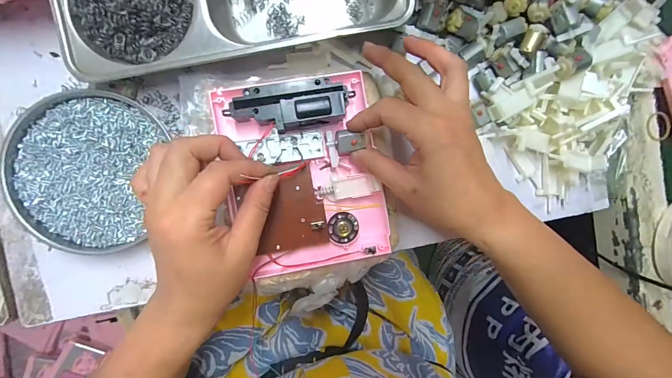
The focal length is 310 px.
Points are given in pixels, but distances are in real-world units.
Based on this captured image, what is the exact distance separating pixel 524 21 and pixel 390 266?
29.8cm

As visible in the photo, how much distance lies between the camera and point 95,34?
0.829 ft

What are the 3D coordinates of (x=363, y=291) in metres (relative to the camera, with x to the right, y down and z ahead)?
(0.031, 0.117, 0.356)

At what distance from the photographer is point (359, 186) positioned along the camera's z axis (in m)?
0.277

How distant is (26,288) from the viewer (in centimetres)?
28.2

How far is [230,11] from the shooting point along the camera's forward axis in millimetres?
277

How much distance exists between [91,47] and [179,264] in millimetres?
201

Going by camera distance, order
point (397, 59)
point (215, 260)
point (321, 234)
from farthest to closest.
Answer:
point (321, 234), point (397, 59), point (215, 260)

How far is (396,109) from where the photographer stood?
220mm

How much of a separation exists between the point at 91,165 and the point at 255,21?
19.5 centimetres

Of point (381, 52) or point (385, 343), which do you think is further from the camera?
point (385, 343)

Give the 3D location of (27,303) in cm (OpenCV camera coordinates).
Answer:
(-28.1, 10.4, 28.3)

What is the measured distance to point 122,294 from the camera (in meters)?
0.293

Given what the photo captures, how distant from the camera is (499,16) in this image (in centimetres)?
28.8

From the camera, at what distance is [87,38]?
9.91 inches

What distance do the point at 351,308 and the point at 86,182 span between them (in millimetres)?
289

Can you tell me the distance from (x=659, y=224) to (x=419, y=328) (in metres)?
0.287

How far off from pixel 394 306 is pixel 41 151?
0.389m

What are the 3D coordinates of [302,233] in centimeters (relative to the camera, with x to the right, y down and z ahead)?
(-2.9, 3.9, 27.2)

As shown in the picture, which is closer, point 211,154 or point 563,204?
point 211,154

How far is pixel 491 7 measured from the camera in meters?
0.289

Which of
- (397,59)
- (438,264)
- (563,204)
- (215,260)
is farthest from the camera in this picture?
(438,264)

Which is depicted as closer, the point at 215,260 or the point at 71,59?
the point at 215,260
